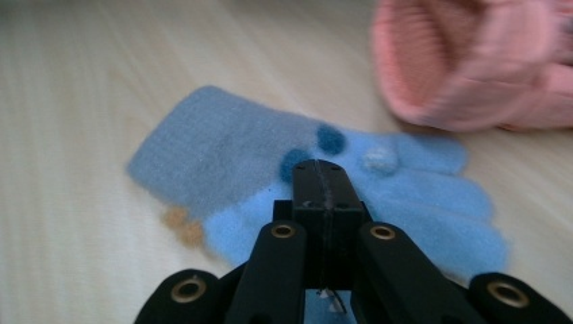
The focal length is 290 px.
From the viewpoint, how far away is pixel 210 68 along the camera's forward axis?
162mm

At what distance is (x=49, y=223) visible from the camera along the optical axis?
124 mm

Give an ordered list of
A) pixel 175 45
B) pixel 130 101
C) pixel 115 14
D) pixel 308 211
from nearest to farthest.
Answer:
pixel 308 211
pixel 130 101
pixel 175 45
pixel 115 14

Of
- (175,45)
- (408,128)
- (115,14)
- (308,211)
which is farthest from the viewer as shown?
(115,14)

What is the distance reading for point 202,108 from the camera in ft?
0.48

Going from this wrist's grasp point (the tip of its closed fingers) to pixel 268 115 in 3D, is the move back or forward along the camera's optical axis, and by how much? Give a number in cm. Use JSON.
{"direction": "forward", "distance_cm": 2.4}

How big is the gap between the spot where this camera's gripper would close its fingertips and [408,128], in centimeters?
5.3

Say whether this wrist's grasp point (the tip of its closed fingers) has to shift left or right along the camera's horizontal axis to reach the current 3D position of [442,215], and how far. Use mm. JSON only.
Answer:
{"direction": "right", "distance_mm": 39}

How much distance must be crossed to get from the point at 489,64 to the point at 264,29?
0.13 metres

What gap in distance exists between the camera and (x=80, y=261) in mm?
114

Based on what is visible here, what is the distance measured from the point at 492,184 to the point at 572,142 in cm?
4.0

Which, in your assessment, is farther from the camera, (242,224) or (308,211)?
(242,224)

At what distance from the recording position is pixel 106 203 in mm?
126

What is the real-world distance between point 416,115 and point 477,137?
4.2 cm

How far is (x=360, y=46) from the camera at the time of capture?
158 millimetres

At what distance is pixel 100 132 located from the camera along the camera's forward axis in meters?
0.15

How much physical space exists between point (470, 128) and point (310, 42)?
0.313 feet

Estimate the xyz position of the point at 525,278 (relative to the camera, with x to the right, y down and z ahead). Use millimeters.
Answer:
(79, 39, 97)

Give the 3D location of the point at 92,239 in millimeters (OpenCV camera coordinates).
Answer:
(-78, 32, 118)

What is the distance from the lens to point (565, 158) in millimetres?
116

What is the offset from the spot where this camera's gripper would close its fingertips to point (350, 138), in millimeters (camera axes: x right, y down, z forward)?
(18, -16, 12)

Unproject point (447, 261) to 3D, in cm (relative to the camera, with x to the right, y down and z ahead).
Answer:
(4.7, 2.9, 8.4)

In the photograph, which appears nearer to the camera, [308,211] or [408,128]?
[308,211]

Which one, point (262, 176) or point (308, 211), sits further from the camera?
point (262, 176)

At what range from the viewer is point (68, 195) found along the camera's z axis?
0.426 ft

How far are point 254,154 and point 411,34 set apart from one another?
8.3cm

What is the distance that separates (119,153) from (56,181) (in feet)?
0.10
